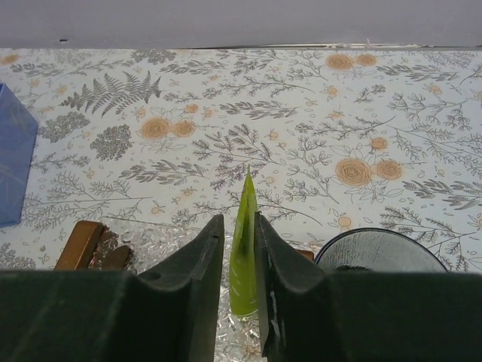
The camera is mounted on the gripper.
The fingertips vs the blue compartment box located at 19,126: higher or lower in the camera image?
lower
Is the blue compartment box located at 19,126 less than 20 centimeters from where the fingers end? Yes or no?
no
